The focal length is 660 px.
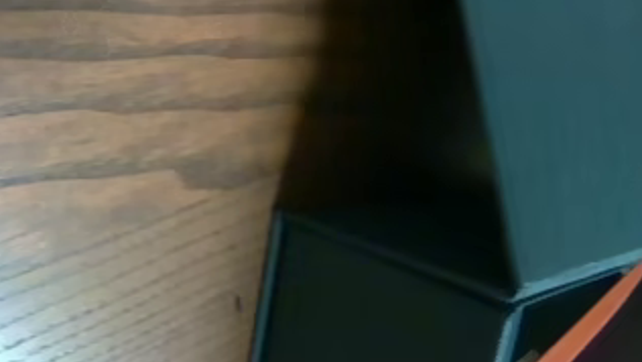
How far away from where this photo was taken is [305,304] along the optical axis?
0.625 ft

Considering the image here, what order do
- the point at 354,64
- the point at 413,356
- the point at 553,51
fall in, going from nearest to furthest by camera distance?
the point at 413,356 < the point at 553,51 < the point at 354,64

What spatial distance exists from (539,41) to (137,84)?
0.106m

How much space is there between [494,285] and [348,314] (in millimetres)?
45

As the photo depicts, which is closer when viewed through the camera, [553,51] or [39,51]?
[39,51]

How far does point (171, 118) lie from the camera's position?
0.166 metres

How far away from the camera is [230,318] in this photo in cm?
19.7

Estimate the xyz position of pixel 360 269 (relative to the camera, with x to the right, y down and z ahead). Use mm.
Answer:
(11, 24, 175)

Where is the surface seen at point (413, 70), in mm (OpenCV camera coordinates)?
(33, -39, 234)

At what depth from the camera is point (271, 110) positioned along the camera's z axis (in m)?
0.189

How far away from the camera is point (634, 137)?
0.728 ft

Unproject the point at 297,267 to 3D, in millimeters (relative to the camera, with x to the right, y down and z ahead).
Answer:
(-6, 25, 191)

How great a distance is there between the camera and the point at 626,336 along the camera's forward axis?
0.299 metres

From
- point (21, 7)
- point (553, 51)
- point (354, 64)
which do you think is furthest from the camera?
point (354, 64)

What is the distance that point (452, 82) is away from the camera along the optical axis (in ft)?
0.829

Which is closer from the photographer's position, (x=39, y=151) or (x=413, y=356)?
(x=39, y=151)

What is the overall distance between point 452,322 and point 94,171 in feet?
0.297

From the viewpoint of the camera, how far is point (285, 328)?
0.648ft

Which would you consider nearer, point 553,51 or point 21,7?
point 21,7

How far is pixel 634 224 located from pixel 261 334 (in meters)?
0.124

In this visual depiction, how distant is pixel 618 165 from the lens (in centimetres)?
20.6
